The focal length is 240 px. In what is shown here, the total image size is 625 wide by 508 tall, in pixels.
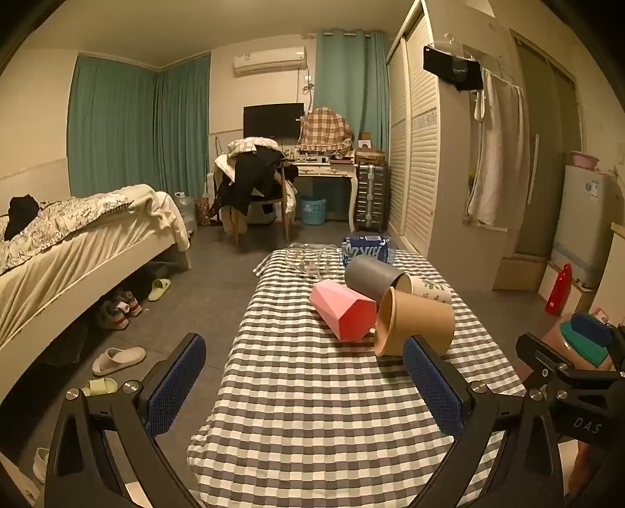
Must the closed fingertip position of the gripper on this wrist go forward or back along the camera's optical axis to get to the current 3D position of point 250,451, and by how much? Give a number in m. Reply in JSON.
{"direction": "forward", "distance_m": 0.043}

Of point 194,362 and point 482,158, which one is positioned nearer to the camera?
point 194,362

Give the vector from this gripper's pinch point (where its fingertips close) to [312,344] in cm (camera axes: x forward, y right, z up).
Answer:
(18.5, 1.2, -7.0)

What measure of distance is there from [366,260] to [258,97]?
9.662 feet

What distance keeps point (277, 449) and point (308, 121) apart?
285.3 centimetres

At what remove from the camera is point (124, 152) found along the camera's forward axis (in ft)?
7.271

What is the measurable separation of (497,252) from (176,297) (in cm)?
211.6

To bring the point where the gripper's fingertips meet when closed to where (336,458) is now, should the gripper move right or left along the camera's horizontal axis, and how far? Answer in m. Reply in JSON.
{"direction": "right", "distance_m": 0.031}

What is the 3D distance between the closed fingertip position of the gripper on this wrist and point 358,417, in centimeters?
15.7

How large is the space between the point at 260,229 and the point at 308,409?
7.854 feet

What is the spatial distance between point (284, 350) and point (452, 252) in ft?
4.550

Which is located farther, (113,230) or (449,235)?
(449,235)

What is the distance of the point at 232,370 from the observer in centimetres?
27.0

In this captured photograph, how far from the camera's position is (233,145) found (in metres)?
1.603

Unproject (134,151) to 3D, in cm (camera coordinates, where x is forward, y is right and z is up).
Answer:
(240.1, -231.4, 159.6)

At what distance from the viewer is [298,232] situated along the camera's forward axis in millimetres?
2460

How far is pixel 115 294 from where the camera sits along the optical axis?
1.064 m

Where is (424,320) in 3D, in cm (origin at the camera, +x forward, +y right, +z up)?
(24.9, 14.0, -6.1)

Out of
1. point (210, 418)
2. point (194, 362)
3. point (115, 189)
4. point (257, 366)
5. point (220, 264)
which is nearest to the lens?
point (194, 362)

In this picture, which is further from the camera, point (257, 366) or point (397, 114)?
point (397, 114)

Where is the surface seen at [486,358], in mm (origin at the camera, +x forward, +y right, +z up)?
(257, 268, -132)

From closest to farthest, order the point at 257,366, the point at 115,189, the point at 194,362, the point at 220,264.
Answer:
the point at 194,362 → the point at 257,366 → the point at 220,264 → the point at 115,189

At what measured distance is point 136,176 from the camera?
8.488ft

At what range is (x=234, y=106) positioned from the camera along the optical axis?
247.7 centimetres

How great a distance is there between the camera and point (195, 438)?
0.191 meters

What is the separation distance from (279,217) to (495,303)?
88.17 inches

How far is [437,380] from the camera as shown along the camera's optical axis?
7.3 centimetres
